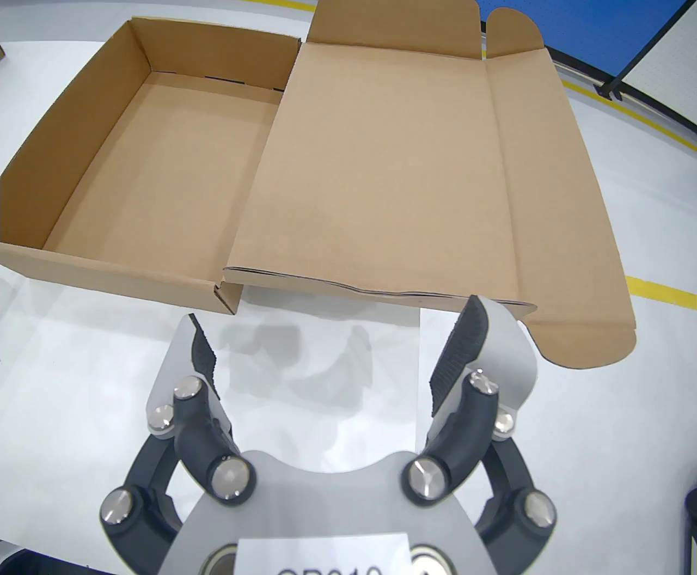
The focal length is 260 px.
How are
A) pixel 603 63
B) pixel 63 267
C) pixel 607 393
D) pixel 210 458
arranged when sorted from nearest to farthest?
pixel 210 458 < pixel 63 267 < pixel 607 393 < pixel 603 63

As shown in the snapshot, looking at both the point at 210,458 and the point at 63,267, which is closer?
the point at 210,458

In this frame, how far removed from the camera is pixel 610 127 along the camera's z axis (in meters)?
1.147

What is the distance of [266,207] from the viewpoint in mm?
179

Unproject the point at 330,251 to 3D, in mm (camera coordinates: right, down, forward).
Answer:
(-7, -19, 165)

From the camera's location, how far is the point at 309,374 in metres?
0.208

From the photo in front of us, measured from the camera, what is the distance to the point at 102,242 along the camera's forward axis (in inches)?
9.09

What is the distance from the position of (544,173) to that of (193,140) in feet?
1.067

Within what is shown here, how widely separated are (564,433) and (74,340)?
995 millimetres

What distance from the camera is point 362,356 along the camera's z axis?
214 millimetres

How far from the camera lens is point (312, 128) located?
0.681ft

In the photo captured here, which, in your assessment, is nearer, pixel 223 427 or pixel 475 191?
pixel 223 427

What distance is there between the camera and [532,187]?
170mm

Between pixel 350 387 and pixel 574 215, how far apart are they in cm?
19.1

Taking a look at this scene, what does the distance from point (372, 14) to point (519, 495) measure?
349 mm

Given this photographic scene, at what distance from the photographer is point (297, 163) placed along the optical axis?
19.4 centimetres

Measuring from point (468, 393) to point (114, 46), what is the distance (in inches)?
16.60

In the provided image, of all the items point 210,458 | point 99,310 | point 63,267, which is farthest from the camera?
point 99,310

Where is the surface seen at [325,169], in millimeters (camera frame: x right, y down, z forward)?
(-11, -83, 191)

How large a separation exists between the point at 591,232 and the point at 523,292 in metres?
0.053

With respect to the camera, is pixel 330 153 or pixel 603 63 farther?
pixel 603 63

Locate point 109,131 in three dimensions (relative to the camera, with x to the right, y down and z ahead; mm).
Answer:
(-250, -165, 267)

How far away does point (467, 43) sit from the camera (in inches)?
8.86
